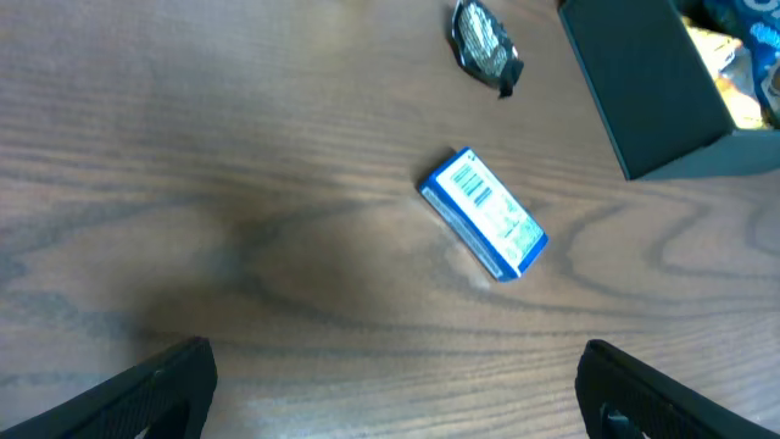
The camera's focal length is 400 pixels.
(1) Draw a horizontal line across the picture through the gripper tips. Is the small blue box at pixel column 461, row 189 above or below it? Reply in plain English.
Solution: The small blue box at pixel column 461, row 189 appears above the gripper tips in the picture.
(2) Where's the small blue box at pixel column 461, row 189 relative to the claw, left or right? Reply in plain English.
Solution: To grasp the small blue box at pixel column 461, row 189, the jaws have to slide right.
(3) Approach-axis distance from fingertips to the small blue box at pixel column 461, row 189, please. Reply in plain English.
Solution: The gripper's remaining advance to be level with the small blue box at pixel column 461, row 189 is 140 mm.
